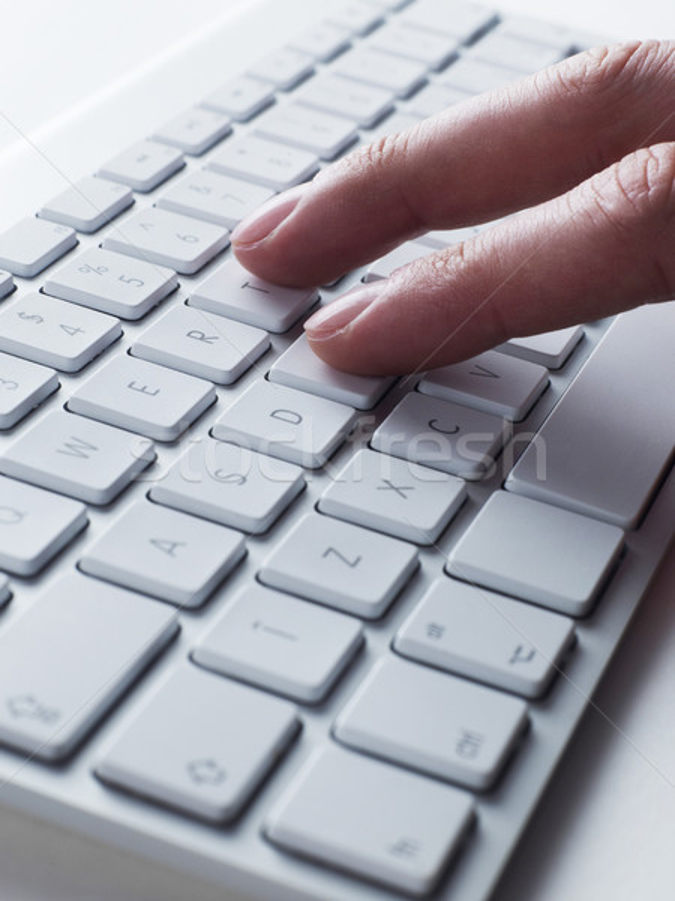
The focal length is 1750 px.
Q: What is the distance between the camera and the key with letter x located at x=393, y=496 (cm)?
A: 23.2
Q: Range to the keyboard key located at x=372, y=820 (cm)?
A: 19.2
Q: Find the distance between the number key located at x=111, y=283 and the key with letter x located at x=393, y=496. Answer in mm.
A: 62
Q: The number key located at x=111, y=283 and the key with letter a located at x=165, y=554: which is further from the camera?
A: number key
